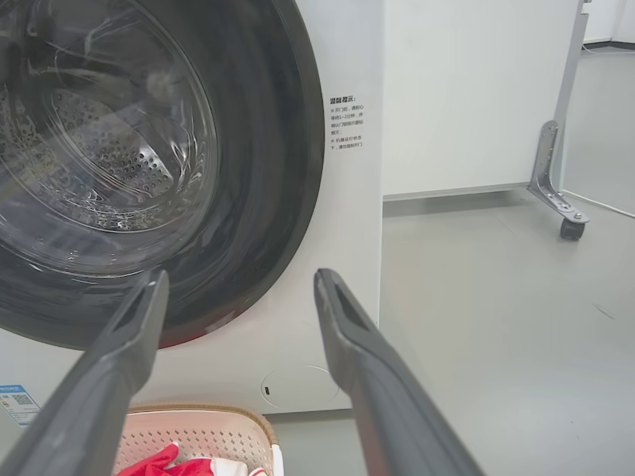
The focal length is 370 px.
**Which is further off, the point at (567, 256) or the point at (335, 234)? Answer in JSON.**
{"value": "point at (567, 256)"}

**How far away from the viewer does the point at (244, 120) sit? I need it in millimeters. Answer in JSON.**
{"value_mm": 346}

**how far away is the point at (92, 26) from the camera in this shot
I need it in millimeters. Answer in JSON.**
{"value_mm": 320}

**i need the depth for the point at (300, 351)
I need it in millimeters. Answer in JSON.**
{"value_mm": 495}

